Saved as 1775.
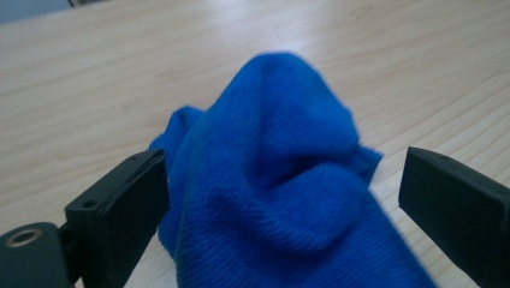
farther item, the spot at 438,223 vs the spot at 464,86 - The spot at 464,86
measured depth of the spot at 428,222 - 8 cm
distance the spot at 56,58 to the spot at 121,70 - 8 cm
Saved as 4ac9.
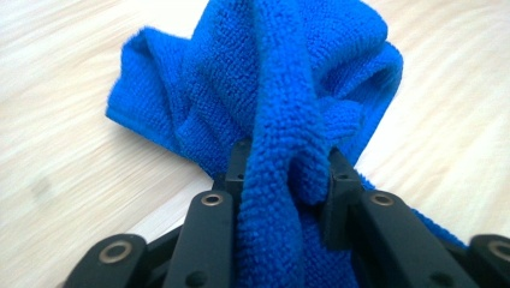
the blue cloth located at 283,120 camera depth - 7 cm
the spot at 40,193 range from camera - 12 cm
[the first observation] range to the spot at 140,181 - 7 cm
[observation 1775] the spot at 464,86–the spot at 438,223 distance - 21 cm
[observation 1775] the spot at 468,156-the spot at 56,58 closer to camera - The spot at 468,156
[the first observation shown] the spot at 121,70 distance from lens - 25 cm
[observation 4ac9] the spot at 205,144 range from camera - 10 cm
